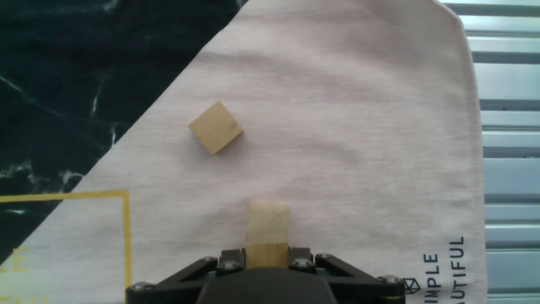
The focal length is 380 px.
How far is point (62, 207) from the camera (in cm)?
30.5
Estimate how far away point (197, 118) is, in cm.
28.2
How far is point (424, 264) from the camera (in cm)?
31.7
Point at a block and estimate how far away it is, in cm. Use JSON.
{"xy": [216, 129], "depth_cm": 28.2}
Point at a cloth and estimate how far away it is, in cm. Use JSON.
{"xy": [338, 76], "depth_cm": 31.3}
